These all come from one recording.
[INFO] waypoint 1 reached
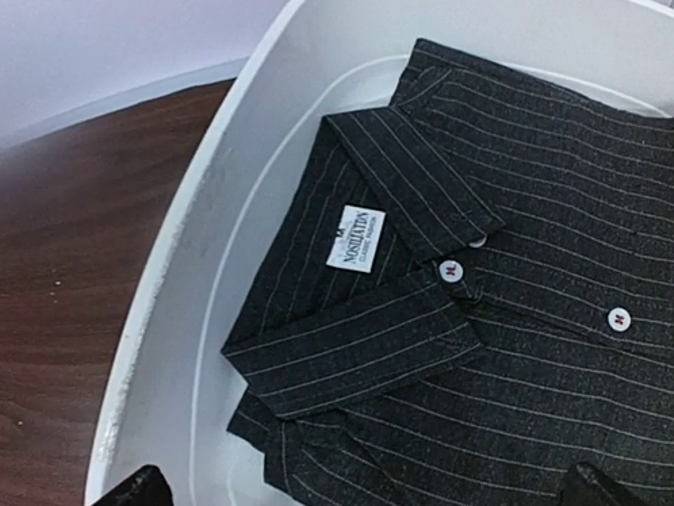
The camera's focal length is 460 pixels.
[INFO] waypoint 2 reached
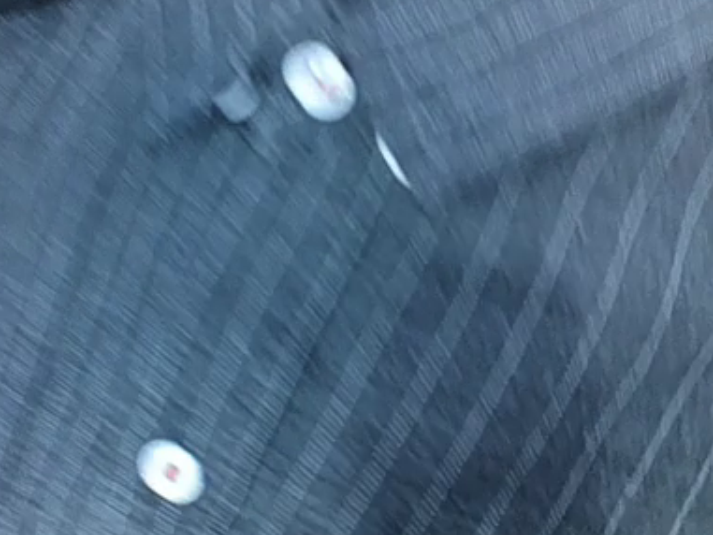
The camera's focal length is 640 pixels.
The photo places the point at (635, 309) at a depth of 4.3in.
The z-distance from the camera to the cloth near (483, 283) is 4.6in.
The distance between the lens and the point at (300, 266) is 4.8in.
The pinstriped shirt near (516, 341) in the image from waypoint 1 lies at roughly 7.5in from the camera.
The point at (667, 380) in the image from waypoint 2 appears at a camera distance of 4.3in.
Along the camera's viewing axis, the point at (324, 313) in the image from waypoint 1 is 8.3in out.
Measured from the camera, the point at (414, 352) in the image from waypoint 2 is 4.6in away.
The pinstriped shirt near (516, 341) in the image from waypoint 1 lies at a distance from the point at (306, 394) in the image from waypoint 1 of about 3.8in.
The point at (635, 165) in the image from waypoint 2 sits 4.4in from the camera.
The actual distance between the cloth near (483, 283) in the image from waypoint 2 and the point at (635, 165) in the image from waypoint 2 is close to 1.5in.
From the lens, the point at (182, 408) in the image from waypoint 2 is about 4.9in away.
